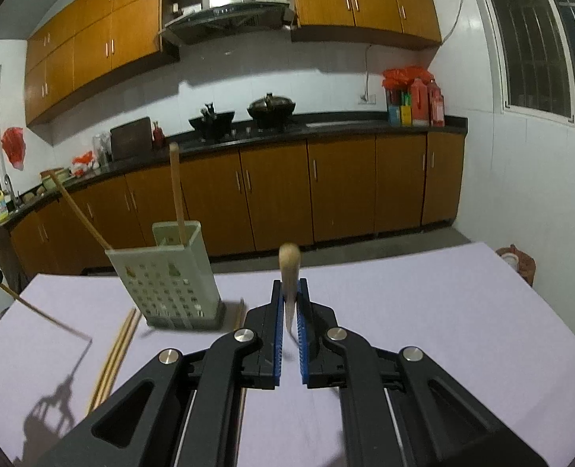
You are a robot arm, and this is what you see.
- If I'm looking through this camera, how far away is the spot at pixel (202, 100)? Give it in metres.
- ~1.65 m.
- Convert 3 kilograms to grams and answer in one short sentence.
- 3 kilograms is 3000 grams.
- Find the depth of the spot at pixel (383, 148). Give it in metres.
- ~1.37 m.
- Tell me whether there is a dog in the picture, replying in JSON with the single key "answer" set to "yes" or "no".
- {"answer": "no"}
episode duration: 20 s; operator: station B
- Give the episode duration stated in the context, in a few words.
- 20 seconds
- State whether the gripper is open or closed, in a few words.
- Nearly closed
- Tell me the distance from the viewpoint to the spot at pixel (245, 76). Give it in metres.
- ~1.60 m.
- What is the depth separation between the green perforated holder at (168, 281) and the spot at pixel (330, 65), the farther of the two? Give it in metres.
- ~1.32 m.
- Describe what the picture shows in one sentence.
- A black robot gripper is over a pale surface with thin wooden sticks and a light green holder, in front of a kitchen with brown cabinets and a dark countertop.
